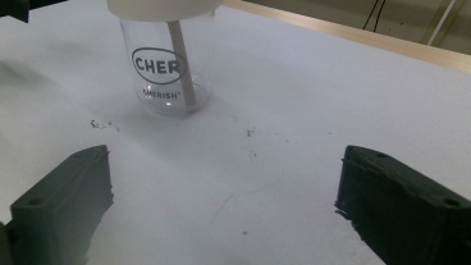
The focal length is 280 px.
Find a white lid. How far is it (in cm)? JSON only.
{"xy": [138, 3], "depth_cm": 16.8}
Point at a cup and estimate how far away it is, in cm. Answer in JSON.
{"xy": [167, 14], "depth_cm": 17.1}
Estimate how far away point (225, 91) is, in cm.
26.8
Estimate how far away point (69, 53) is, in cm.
34.3
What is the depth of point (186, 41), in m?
0.192
